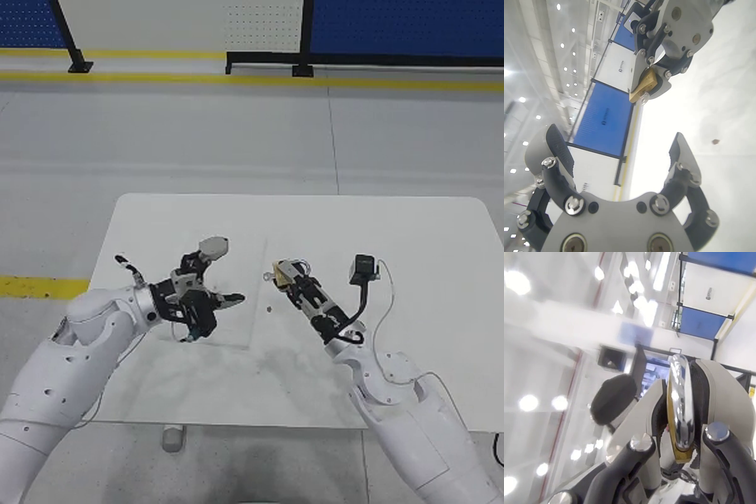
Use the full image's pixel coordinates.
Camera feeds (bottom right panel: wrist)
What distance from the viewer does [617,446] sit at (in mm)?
96

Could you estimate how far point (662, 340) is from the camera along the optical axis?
15.737 ft

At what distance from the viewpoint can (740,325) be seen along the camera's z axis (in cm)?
347.8

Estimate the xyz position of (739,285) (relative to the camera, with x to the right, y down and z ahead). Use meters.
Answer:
(1.620, -1.396, 3.212)

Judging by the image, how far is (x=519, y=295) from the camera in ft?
10.268

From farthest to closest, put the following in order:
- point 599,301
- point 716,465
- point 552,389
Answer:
1. point 599,301
2. point 552,389
3. point 716,465

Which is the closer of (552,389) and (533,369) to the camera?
(533,369)

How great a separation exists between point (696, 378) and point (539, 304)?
3686mm

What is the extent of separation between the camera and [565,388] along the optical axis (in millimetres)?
4620

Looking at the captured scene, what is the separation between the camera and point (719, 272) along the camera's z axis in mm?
3132

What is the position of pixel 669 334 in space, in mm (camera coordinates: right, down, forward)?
(826, -904, 4860)

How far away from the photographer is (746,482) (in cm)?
6.5

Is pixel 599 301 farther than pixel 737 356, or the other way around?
pixel 599 301

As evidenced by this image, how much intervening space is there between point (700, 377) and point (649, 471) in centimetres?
4.7

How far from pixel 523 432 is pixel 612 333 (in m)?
2.043

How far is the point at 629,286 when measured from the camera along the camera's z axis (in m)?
5.354

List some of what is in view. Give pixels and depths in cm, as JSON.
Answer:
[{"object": "chrome shackle", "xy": [679, 399], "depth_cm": 9.9}]

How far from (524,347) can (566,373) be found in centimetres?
111.6
